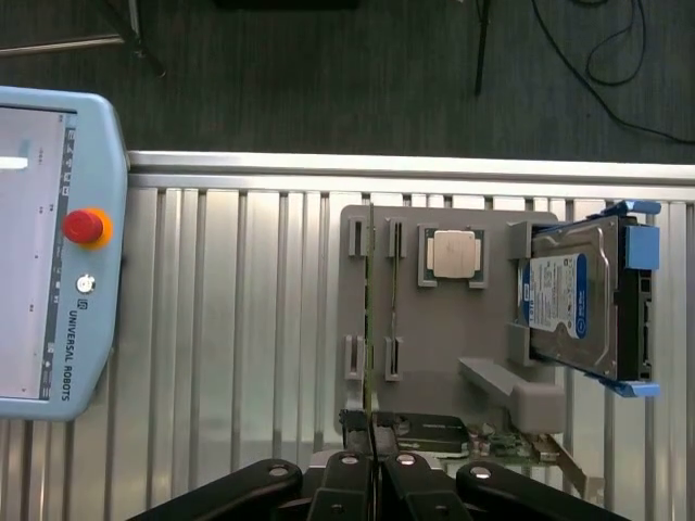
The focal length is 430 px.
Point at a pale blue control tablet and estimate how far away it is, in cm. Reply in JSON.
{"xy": [43, 250], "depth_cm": 38.1}
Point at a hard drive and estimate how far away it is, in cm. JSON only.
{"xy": [576, 297], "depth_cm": 29.9}
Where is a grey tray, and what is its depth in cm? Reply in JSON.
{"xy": [434, 326], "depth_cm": 40.2}
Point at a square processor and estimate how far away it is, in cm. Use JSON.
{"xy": [457, 256], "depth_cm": 39.1}
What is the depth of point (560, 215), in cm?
41.5
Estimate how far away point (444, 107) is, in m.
1.289
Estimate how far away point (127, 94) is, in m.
1.266
